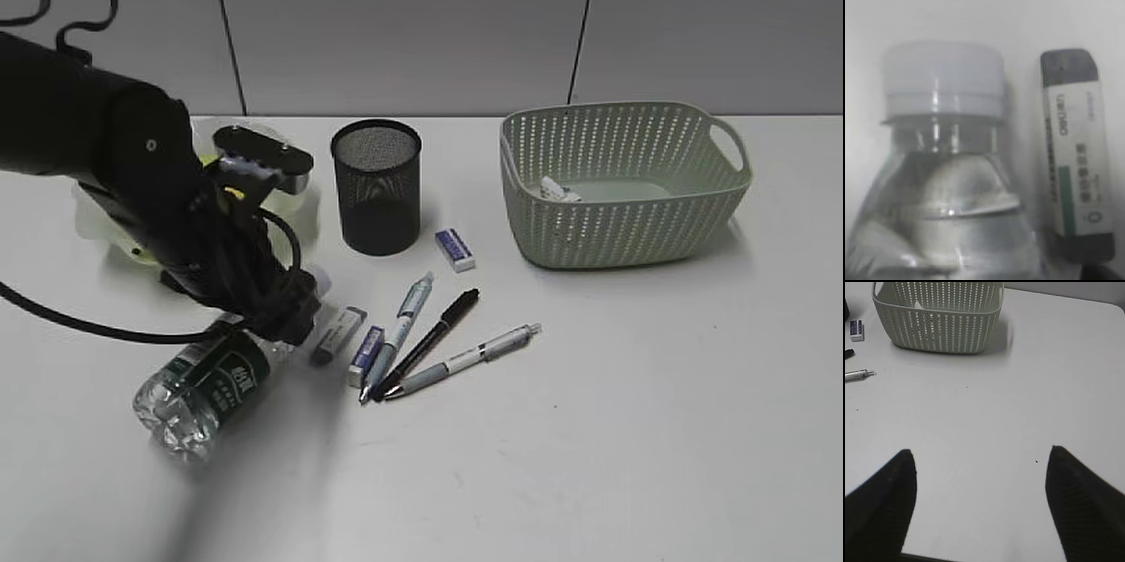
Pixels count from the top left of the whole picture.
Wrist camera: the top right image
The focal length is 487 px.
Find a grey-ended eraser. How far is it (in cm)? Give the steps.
Pixel: (1076, 170)
Endpoints: (1044, 158), (1108, 154)
Size in the image = sqrt((1108 - 1044)**2 + (158 - 154)**2) = 64 px
Physical size ~ 1.9 cm
Depth = focal length * physical size / size in the image = 487 * 1.9 / 64 = 14.5 cm
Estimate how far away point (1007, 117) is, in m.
0.158
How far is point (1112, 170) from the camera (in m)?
0.158
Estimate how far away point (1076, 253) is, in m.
0.149
